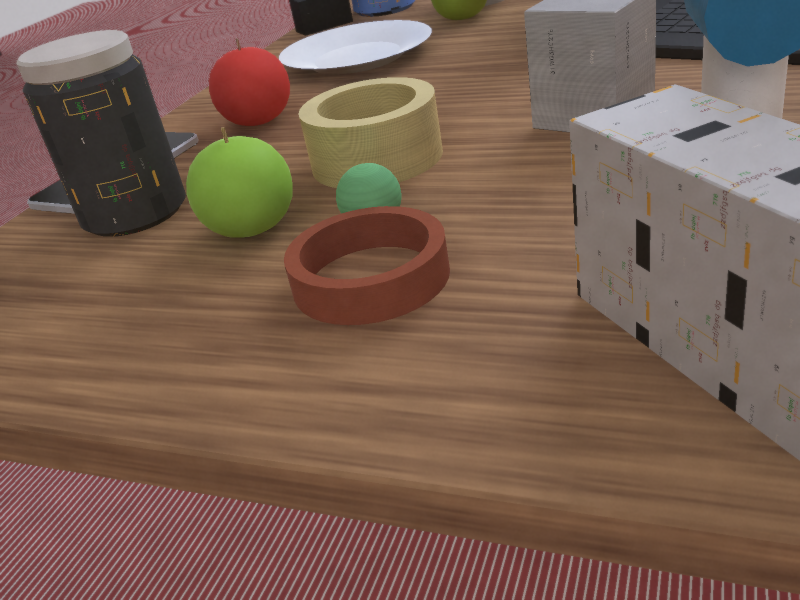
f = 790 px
how far away is the spot at pixel (31,127) from the camera in this shot
Measure in cm. Number only. -> 350.8
what is distance of the jar at (103,132) to the camera
Measure in cm. Number only. -> 53.4
How far off is the ball at (367,188) from whoever took this picture? Measure in cm. Number only. -> 49.6
Camera distance of the spot at pixel (213,199)? Measure in cm. Number only. -> 50.5
I'm wondering how far the jar at (103,132) is from the spot at pixel (151,393). Measure in cm. Number only. -> 21.6
I'd like the distance from the camera to the spot at pixel (642,66). Measure in cm. Number only. -> 59.2
